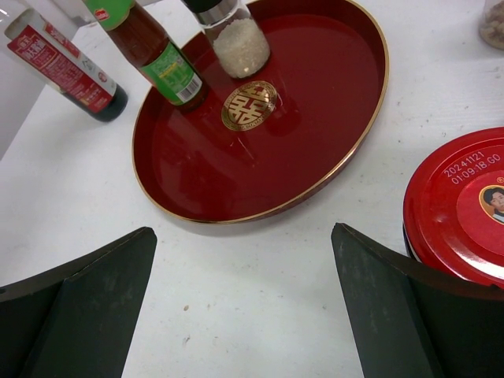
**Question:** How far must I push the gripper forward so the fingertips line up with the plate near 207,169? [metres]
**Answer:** 0.16

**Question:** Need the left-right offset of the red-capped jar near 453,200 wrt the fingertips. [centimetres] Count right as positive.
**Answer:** 7

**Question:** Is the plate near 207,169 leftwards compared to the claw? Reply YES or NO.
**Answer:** YES

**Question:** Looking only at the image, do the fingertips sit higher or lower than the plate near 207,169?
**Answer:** lower

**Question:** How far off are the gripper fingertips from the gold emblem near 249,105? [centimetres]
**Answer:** 24

